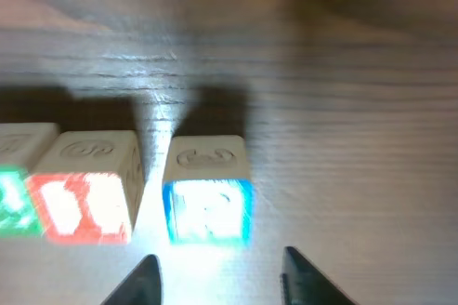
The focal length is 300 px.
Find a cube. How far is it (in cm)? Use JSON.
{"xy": [87, 178], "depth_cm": 9.7}
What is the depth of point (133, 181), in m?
0.114
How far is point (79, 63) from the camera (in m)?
0.106
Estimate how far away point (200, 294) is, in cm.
18.2
